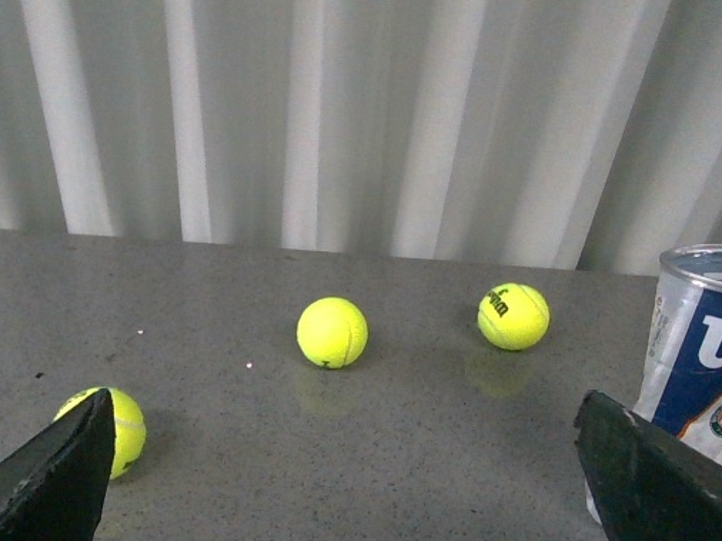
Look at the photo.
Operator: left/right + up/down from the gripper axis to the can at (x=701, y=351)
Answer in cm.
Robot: 22.5 cm right, then 11.8 cm down
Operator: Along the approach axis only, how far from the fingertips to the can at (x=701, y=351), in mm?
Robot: 183 mm
